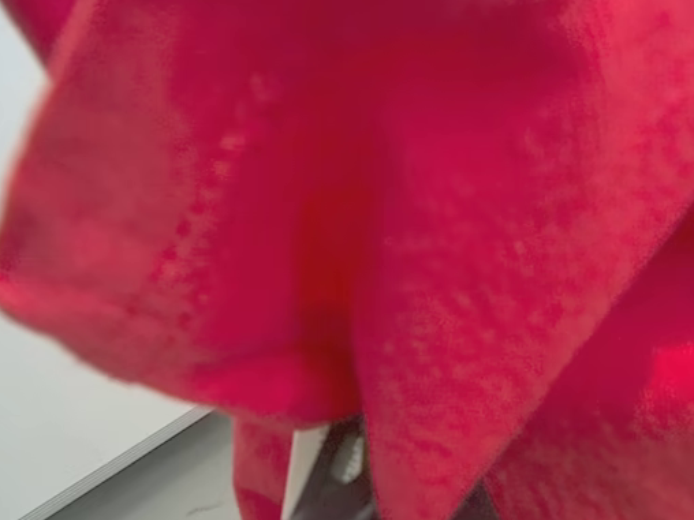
For the log: distance between point x=34, y=396 and point x=221, y=509 in inches?
My estimate is 8.6 in.
Tell me the distance from the viewpoint to point x=221, y=509. I need it in inches.
It's about 25.3 in away.
What's the camera depth reading for point x=34, y=396 in inches?
The camera is 20.7 in from point x=34, y=396.
So how far away from us is point x=19, y=404 in this picture in inches?
That's 20.3 in.
Point x=116, y=511 is how far from the camera in inches?
Roughly 25.5 in.
depth of point x=14, y=365
I need it in inches.
19.8 in or so.
